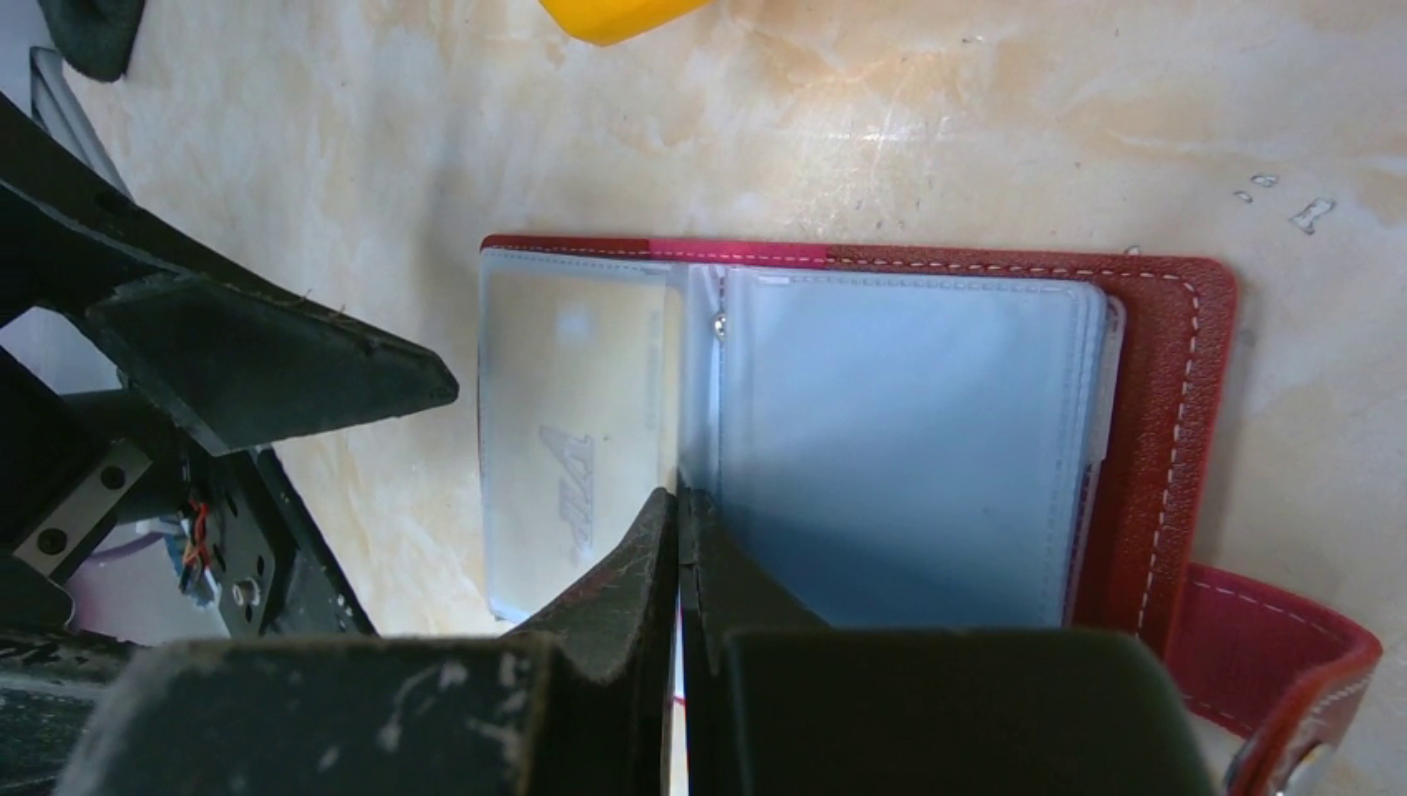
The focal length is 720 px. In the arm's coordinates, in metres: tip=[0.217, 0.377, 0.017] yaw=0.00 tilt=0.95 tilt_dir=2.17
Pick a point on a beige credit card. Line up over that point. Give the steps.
Beige credit card: pixel (578, 332)
Spot straight below the gripper: (703, 495)
Offset right in the picture ≈ -0.025 m
Offset up in the picture ≈ 0.035 m
Picture right, in the arm's axes = (cos(yaw), sin(yaw)) = (cos(0.00), sin(0.00)) = (1.000, 0.000)
Picture up, in the arm's axes = (-sin(yaw), cos(yaw)) = (0.000, 1.000)
Move = offset right × picture right + offset up × picture up = -0.025 × (1.000, 0.000) + 0.035 × (0.000, 1.000) = (-0.025, 0.035) m
New position = tip + move = (0.217, 0.377) + (-0.025, 0.035) = (0.192, 0.412) m
Length of the move = √((-0.025)² + 0.035²) = 0.043 m
Lined up already (within 0.02 m)? 0.043 ≥ 0.02, so no
